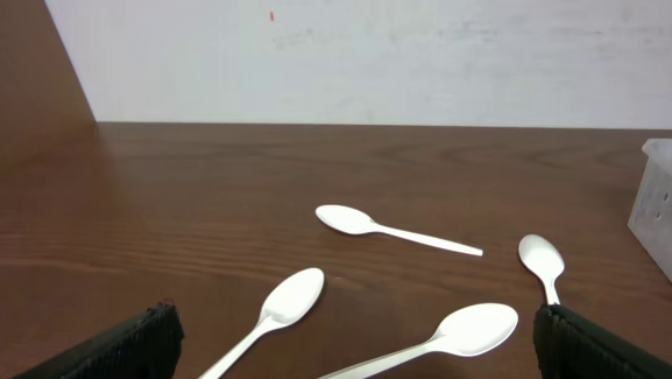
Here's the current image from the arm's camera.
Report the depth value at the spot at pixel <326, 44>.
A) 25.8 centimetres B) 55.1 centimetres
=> B) 55.1 centimetres
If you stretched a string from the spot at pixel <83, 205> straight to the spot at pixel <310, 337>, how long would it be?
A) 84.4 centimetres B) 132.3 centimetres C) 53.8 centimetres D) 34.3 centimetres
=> D) 34.3 centimetres
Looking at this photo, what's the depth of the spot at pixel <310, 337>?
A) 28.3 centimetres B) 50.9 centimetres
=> A) 28.3 centimetres
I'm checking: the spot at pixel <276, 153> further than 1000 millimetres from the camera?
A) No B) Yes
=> A) No
